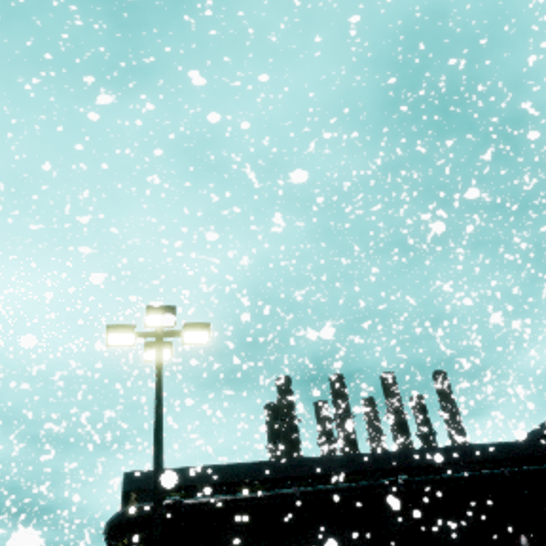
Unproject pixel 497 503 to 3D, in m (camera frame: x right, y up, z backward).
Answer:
(10.59, -10.57, -29.57)

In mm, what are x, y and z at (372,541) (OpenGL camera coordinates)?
(4403, -11427, -27900)

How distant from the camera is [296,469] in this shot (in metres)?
28.1

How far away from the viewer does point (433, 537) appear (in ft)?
92.6

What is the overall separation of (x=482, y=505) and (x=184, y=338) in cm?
2052

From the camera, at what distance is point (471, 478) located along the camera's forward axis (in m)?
28.6

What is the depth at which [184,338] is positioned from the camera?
1538cm

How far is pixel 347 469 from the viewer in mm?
28458

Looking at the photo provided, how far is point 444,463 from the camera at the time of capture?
29476mm

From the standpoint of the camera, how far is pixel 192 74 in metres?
4.90

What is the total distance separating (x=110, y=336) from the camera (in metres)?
14.9

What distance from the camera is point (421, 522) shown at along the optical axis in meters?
28.4

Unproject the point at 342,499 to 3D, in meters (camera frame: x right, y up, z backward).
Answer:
(3.01, -9.41, -27.10)
